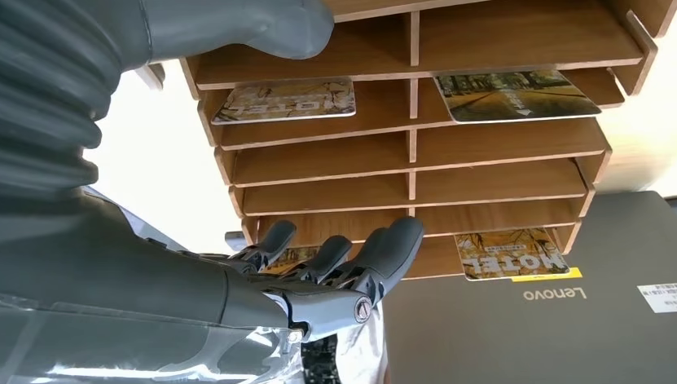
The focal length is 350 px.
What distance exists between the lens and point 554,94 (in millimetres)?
133

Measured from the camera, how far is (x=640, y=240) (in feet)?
1.232

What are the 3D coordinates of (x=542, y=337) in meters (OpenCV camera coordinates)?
(0.190, 0.135, 0.321)

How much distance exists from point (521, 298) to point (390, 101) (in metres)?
0.280

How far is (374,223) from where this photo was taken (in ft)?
0.710

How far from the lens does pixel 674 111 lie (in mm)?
301

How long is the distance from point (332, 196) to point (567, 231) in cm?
14.7

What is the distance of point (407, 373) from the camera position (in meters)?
0.316

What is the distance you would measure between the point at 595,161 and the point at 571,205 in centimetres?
3.2

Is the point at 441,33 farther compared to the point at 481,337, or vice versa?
the point at 481,337

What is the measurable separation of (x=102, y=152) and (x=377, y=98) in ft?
0.873

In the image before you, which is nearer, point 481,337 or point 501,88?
point 501,88

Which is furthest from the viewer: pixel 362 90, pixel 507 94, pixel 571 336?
pixel 571 336

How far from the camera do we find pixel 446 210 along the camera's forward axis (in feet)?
0.703

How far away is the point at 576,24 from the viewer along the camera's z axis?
0.159 metres

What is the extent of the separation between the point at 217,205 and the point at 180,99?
0.178 m

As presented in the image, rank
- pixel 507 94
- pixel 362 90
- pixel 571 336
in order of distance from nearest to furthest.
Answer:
pixel 507 94 < pixel 362 90 < pixel 571 336

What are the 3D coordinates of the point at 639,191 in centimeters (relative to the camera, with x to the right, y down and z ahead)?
(36.3, -0.1, 42.1)

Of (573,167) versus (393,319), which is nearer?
(573,167)

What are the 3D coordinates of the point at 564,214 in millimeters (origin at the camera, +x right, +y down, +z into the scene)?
(134, 13, 207)

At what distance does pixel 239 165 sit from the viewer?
0.632 ft

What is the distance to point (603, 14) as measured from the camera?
16.2cm

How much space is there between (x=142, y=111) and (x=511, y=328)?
1.233ft
